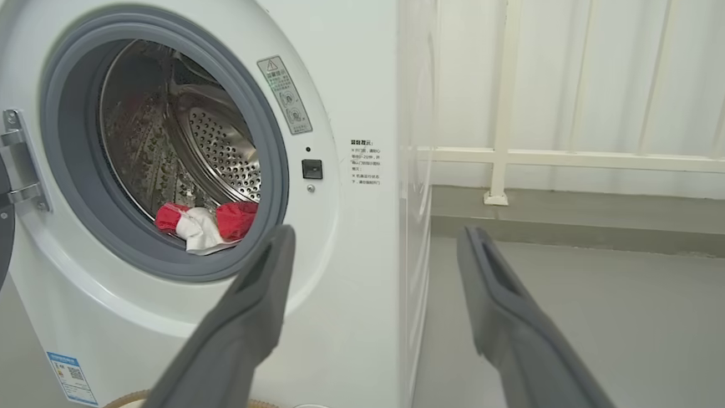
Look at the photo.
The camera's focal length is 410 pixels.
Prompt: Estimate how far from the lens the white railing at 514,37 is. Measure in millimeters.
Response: 1029

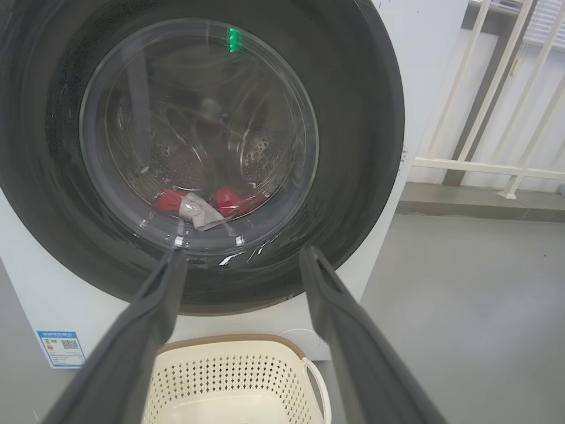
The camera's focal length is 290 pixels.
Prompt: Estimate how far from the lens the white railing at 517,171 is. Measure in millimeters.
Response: 1532

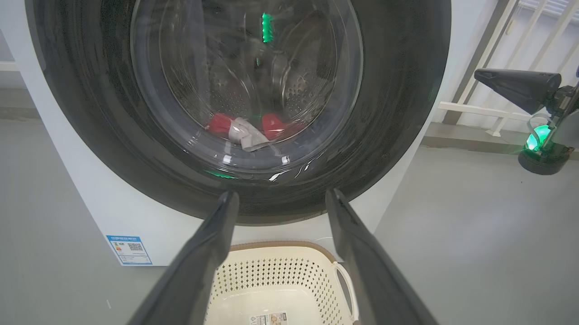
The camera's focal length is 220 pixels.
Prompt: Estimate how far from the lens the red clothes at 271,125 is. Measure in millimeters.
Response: 417

